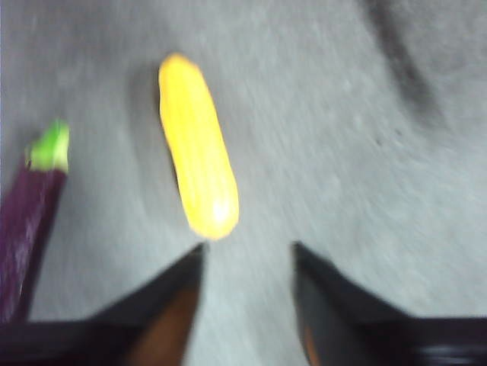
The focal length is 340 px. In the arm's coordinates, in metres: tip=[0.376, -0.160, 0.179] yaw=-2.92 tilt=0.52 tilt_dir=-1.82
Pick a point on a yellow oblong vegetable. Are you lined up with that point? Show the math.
Yellow oblong vegetable: at (207, 183)
Going straight down, the gripper lands at: (205, 236)
Gap right in the image ≈ 0.000 m
Gap up in the image ≈ 0.040 m
Image right, in the arm's axes = (cos(yaw), sin(yaw)) = (cos(-2.92), sin(-2.92)) = (-0.976, -0.220)
Image up, in the arm's axes = (-sin(yaw), cos(yaw)) = (0.220, -0.976)
Move = gap right × image right + gap up × image up = 0.000 × (-0.976, -0.220) + 0.040 × (0.220, -0.976) = (0.009, -0.039) m
Goal = tip + move = (0.376, -0.160) + (0.009, -0.039) = (0.385, -0.199) m
Length of the move = √(0.009² + (-0.039)²) = 0.040 m
Lined up (within 0.02 m)? 0.040 ≥ 0.02, so no
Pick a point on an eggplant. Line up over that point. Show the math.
Eggplant: at (29, 206)
Going straight down, the gripper lands at: (205, 236)
Gap right in the image ≈ -0.120 m
Gap up in the image ≈ 0.023 m
Image right, in the arm's axes = (cos(yaw), sin(yaw)) = (cos(-2.92), sin(-2.92)) = (-0.976, -0.220)
Image up, in the arm's axes = (-sin(yaw), cos(yaw)) = (0.220, -0.976)
Move = gap right × image right + gap up × image up = -0.120 × (-0.976, -0.220) + 0.023 × (0.220, -0.976) = (0.122, 0.004) m
Goal = tip + move = (0.376, -0.160) + (0.122, 0.004) = (0.498, -0.156) m
Length of the move = √(0.122² + 0.004²) = 0.122 m
Lined up to begin with (within 0.02 m)? 0.122 ≥ 0.02, so no
